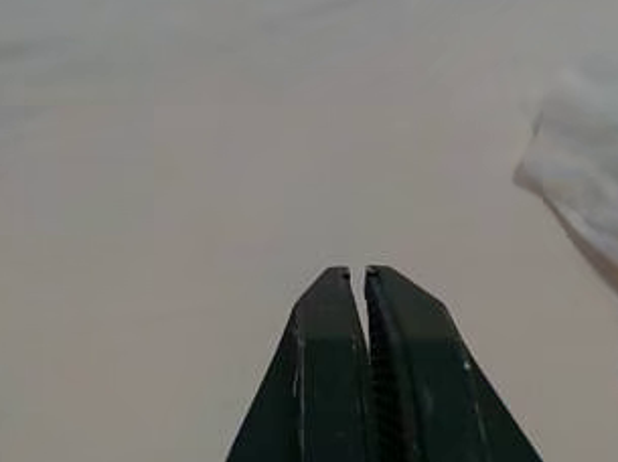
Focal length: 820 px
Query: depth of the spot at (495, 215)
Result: 8.3 inches
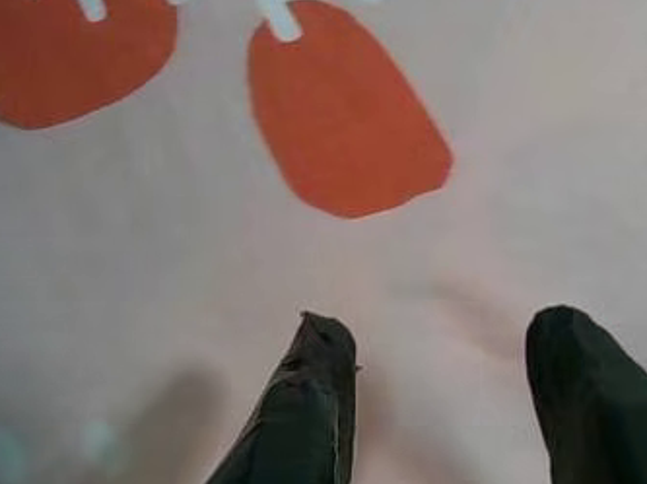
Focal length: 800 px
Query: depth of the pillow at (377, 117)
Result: 6.6 inches
